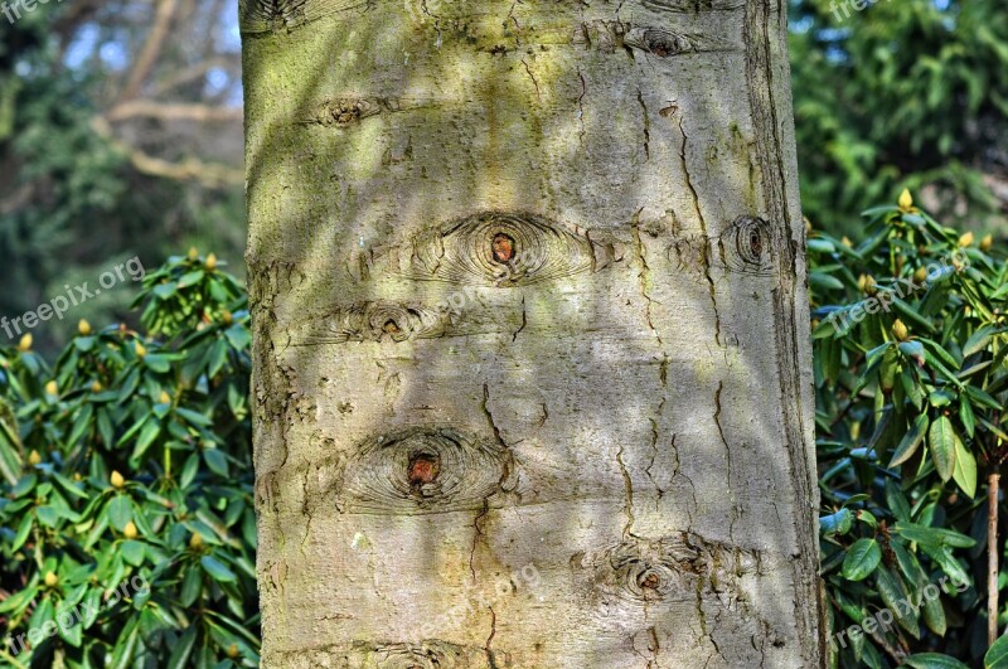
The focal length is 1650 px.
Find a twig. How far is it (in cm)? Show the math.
Pixel: (992, 556)
Opposite edges: (992, 644), (996, 465)
Apparent span = sqrt((996 - 992)^2 + (644 - 465)^2) = 179 px
True span ≈ 20.1 cm
Depth = focal length * true span / apparent span = 1650 * 20.1 / 179 = 185.3 cm
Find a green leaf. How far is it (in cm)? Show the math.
Pixel: (933, 536)
Opposite edges: (892, 528), (975, 543)
Apparent span = sqrt((975 - 892)^2 + (543 - 528)^2) = 84 px
True span ≈ 9.4 cm
Depth = focal length * true span / apparent span = 1650 * 9.4 / 84 = 184.6 cm
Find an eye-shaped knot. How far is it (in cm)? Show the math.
Pixel: (504, 250)
Opposite edges: (411, 252), (620, 250)
Apparent span = sqrt((620 - 411)^2 + (252 - 250)^2) = 209 px
True span ≈ 18.4 cm
Depth = focal length * true span / apparent span = 1650 * 18.4 / 209 = 145.3 cm
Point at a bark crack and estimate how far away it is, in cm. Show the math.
Pixel: (704, 233)
Opposite edges: (679, 120), (720, 344)
Apparent span = sqrt((720 - 679)^2 + (344 - 120)^2) = 228 px
True span ≈ 20.3 cm
Depth = focal length * true span / apparent span = 1650 * 20.3 / 228 = 146.9 cm
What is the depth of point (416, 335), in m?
1.458
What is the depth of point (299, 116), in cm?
152.3
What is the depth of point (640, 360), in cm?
144.4
